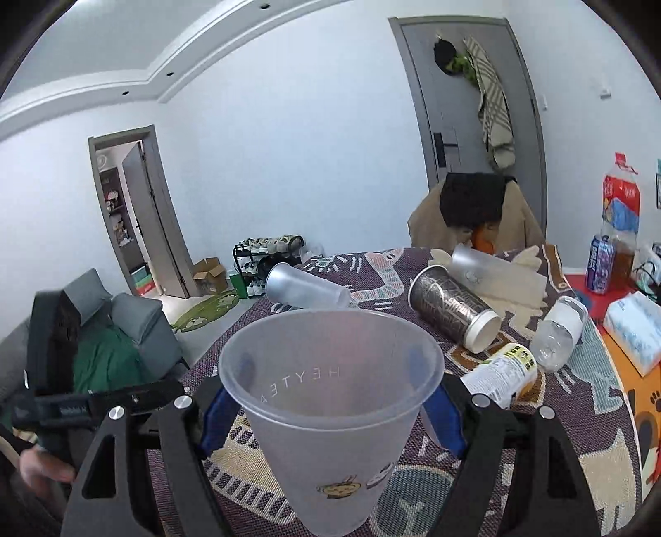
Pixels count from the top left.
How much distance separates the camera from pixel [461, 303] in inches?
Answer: 12.2
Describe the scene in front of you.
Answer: A gripper is around a translucent cup above a table covered with a patterned cloth, where several other cups and containers are lying on their sides. Behind it is a white-walled room with a grey sofa, a shoe rack and a closed grey door with things hanging on it. Another doorway on the left stands open.
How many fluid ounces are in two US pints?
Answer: Two US pints equal 32 US fluid ounces.
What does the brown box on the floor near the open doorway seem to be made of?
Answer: Cardboard
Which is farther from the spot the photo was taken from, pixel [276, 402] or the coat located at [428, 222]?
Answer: coat located at [428, 222]
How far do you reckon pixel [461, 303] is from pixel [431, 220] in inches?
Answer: 31.7
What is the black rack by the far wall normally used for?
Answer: Storing shoes
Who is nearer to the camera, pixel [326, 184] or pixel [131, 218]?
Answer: pixel [326, 184]
